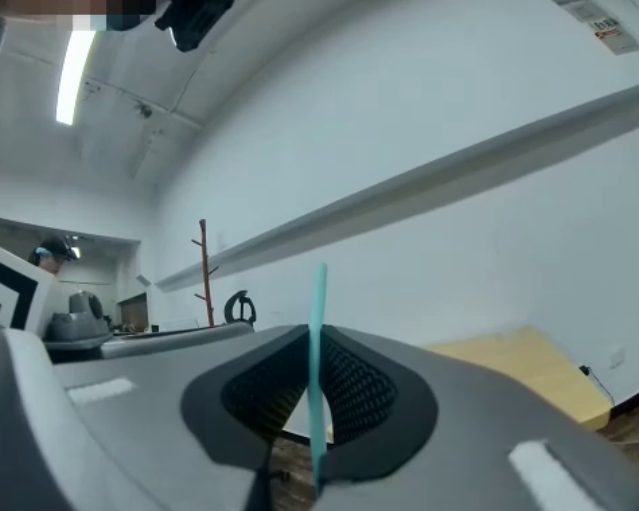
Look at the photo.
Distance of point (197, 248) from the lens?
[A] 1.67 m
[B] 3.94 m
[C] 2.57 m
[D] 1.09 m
[A]
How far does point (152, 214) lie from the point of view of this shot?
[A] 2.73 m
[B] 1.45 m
[A]
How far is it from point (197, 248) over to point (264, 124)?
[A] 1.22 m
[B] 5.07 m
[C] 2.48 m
[A]
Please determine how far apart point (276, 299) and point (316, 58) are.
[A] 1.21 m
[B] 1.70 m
[B]
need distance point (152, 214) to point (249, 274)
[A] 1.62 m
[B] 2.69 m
[B]
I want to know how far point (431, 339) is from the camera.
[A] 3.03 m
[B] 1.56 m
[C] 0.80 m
[C]
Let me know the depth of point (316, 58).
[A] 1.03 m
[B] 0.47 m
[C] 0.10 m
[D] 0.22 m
[A]
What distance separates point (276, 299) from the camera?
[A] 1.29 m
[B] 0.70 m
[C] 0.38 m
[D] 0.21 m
[A]
